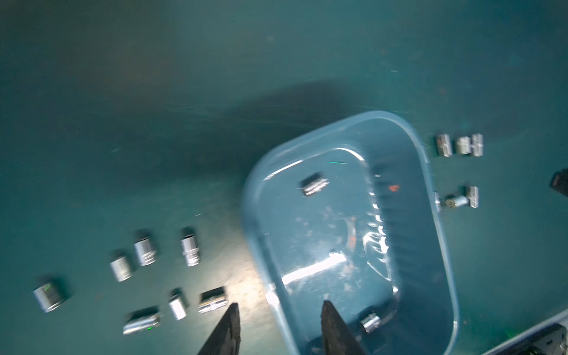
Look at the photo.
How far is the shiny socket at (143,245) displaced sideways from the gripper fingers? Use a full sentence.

The sideways correction needed to align the end effector with the shiny socket at (143,245) is 12.2 centimeters left.

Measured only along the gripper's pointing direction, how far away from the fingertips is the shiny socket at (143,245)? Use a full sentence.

Moving straight along its axis, the tool tip reaches the level of the shiny socket at (143,245) after 7.0 centimeters.

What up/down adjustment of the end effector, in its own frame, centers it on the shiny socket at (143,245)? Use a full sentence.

The TCP, moving up or down in the tool frame to center on the shiny socket at (143,245), needs to go 3.6 centimeters down.

